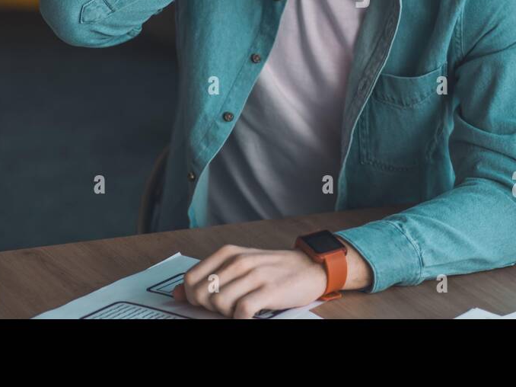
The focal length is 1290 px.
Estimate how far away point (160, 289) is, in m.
1.396
